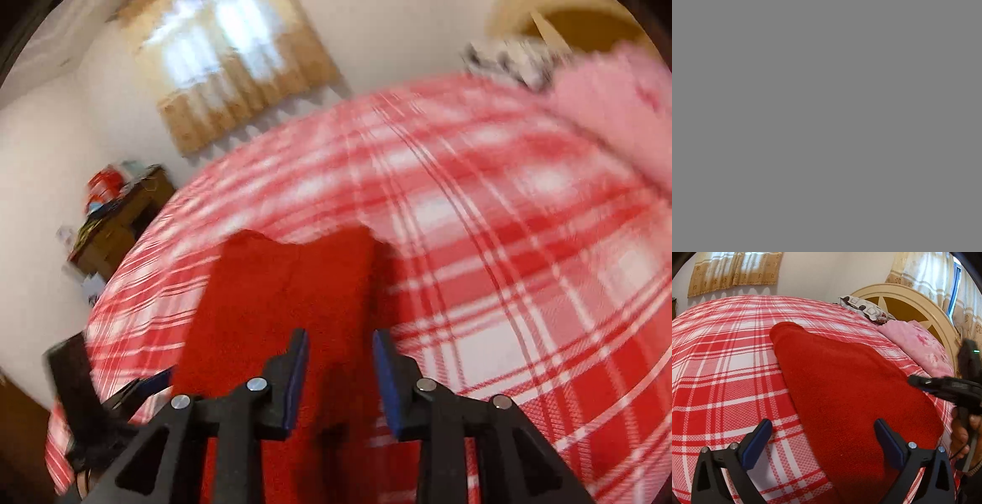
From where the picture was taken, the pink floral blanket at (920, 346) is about 52.5 cm away.
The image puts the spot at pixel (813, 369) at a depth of 12.6 cm.
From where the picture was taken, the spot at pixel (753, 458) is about 6.4 cm away.
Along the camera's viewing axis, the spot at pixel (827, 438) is 8.9 cm out.
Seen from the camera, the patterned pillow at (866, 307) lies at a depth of 91.3 cm.
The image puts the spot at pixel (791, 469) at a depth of 8.6 cm.
